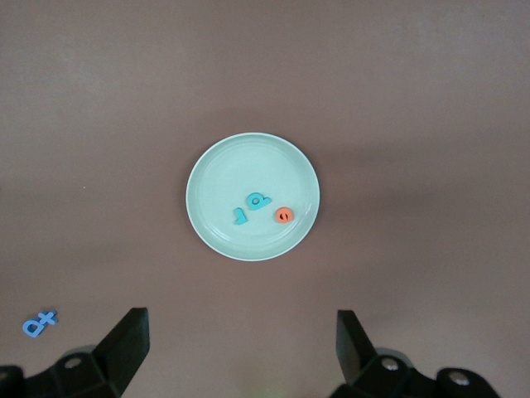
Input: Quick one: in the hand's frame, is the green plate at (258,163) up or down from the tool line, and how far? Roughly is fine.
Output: 8 cm up
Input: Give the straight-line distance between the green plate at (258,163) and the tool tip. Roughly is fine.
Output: 34 cm
